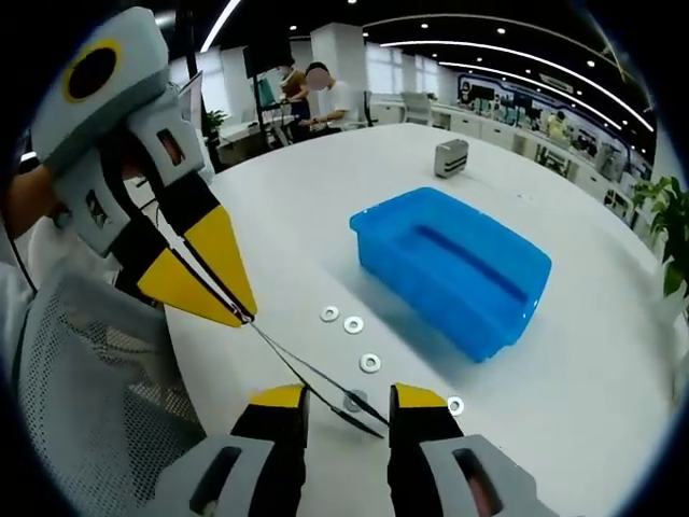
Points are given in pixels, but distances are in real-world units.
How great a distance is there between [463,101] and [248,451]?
5.895m

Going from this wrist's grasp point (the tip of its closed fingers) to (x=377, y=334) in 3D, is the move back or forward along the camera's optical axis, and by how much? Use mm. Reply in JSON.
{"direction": "forward", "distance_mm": 54}

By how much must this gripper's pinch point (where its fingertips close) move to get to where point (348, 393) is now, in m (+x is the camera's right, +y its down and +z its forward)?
(-0.003, 0.021, 0.018)

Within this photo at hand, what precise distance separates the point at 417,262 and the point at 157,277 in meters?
0.154

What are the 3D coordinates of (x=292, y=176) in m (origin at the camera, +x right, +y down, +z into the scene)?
(-0.115, -0.205, 0.435)

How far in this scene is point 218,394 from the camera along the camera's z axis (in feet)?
0.468

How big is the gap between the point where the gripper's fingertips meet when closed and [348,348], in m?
0.046

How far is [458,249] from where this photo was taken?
0.772 ft

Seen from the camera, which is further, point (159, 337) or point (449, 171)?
point (449, 171)

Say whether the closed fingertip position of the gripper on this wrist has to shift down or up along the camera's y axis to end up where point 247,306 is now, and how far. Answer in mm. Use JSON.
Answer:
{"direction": "up", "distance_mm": 48}

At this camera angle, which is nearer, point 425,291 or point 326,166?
point 425,291

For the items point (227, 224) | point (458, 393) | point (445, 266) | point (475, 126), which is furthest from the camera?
point (475, 126)

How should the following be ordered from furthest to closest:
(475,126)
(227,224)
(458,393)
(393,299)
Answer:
1. (475,126)
2. (393,299)
3. (458,393)
4. (227,224)

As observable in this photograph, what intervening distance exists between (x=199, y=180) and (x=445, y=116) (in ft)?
10.101

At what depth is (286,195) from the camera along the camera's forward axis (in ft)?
1.211

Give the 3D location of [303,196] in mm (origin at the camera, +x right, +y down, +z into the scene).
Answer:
(-74, -129, 358)

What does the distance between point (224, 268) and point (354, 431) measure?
12.8cm

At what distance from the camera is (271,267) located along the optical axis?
0.242 meters

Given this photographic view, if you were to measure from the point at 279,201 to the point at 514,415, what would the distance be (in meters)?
0.408

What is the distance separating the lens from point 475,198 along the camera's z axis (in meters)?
0.335

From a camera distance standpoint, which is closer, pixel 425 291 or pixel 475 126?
pixel 425 291

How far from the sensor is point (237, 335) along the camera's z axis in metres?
0.183

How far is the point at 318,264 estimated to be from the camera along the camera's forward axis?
0.240m

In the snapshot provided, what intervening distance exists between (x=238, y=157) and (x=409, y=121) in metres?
2.075

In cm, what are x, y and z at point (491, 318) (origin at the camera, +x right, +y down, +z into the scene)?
(9.0, 2.8, 12.0)

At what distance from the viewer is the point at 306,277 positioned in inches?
8.96

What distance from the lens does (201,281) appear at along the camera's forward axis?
7.9 centimetres
